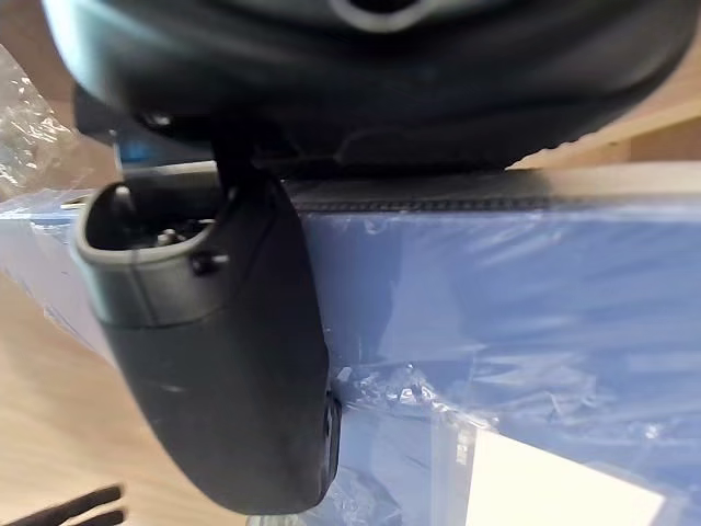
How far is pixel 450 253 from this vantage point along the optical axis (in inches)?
2.43

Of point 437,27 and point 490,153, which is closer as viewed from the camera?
point 437,27

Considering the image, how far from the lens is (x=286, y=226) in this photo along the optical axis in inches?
2.43

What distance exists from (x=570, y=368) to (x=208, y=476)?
0.255ft

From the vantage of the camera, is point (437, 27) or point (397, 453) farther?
point (397, 453)

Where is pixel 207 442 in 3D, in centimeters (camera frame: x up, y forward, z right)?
(-3.4, 6.4, -2.9)

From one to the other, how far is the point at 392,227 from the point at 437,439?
6.7 cm

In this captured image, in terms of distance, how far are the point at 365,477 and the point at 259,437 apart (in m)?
0.074

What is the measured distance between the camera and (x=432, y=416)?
0.089 metres

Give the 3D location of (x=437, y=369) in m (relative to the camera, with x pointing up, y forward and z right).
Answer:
(-0.024, 0.079, 0.019)

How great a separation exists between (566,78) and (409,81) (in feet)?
0.073

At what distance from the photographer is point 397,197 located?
0.217ft

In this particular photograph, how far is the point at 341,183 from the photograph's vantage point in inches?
3.00

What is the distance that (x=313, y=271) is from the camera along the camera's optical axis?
72mm

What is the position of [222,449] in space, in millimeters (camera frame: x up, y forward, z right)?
(-36, 66, -27)

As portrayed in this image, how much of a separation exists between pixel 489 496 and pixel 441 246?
8.7 centimetres

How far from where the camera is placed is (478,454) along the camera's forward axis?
91mm

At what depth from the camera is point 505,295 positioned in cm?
6.2

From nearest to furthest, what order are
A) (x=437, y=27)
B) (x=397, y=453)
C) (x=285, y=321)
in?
(x=437, y=27) < (x=285, y=321) < (x=397, y=453)

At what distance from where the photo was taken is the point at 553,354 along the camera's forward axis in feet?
0.215

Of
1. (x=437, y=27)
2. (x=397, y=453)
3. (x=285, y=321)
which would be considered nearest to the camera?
(x=437, y=27)

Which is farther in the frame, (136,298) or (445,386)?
(445,386)

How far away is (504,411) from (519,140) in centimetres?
6.1
